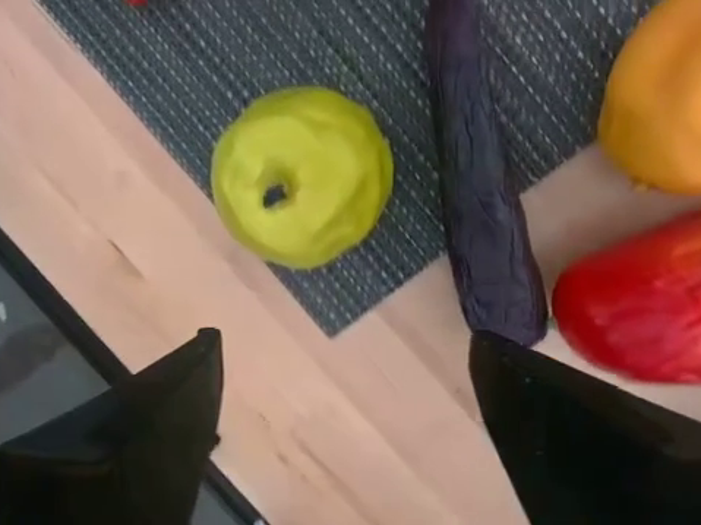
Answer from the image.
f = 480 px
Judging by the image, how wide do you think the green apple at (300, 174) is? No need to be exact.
3in
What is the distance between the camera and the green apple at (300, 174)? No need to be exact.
7in
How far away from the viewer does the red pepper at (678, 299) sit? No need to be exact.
6in
